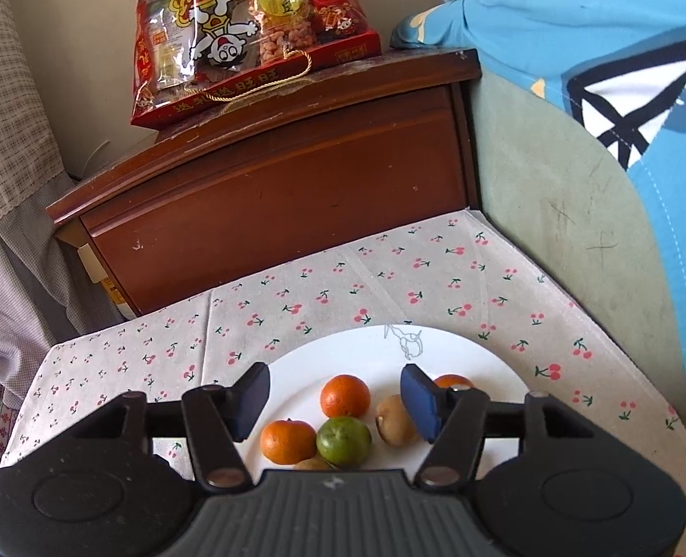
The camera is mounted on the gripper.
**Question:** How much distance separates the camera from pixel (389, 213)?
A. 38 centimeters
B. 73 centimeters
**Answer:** A

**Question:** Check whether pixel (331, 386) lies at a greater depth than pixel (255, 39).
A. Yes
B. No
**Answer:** B

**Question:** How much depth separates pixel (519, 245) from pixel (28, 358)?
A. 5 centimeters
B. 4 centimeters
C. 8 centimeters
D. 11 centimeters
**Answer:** D

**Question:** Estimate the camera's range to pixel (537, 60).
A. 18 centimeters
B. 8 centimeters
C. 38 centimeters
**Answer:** A

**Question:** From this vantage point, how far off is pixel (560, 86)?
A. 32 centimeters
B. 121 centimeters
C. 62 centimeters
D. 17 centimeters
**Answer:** D

